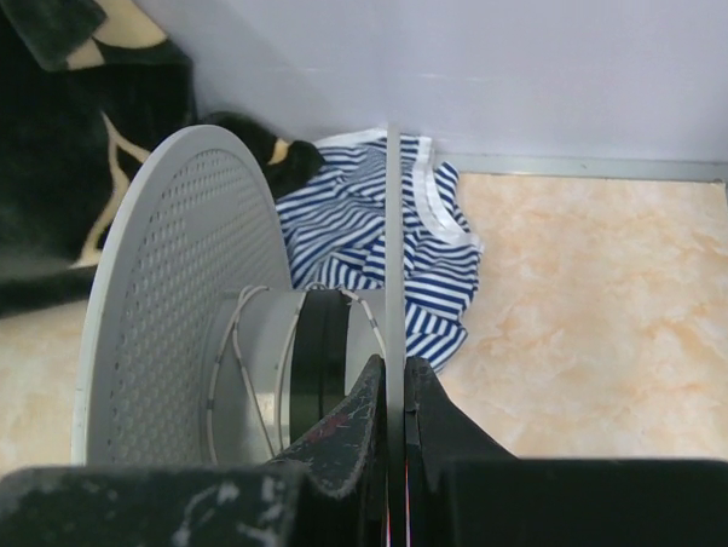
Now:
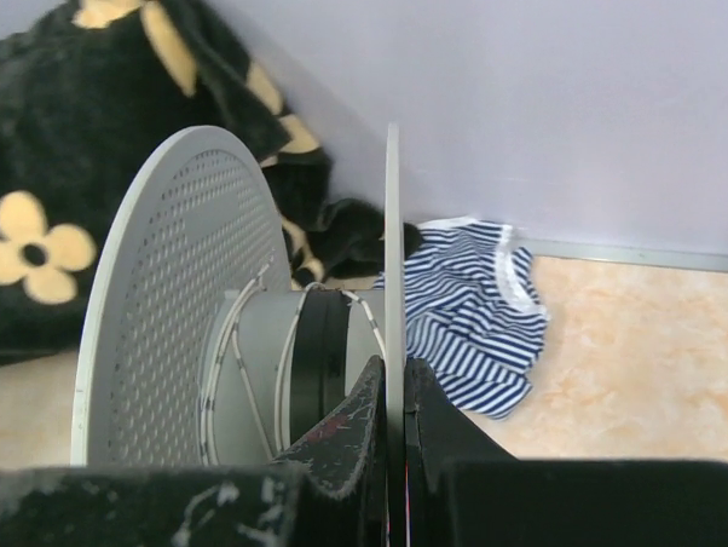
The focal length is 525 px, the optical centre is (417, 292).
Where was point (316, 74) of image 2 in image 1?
out of view
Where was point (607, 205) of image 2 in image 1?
[544, 105]
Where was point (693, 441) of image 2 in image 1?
[651, 378]
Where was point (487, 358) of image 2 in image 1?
[412, 305]
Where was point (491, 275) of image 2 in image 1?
[410, 200]
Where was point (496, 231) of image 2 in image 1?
[412, 146]
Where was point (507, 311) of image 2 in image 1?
[432, 244]
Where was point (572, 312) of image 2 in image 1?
[508, 239]
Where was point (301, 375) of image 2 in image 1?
moved
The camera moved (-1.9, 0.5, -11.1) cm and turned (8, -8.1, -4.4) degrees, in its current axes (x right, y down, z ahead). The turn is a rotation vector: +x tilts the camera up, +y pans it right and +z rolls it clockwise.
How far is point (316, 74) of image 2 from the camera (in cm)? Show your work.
Match in image 1: out of view, so can't triangulate
Estimated depth ≈ 51.5 cm
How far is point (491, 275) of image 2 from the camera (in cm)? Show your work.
Match in image 1: (410, 200)
Lens distortion: small
Without the rotation = (410, 200) rotated by (-8, 8.1, 4.4) degrees = (488, 276)
Disparity in x = 488 - 491 = -3 px, too small to triangulate
Estimated depth ≈ 60.5 cm
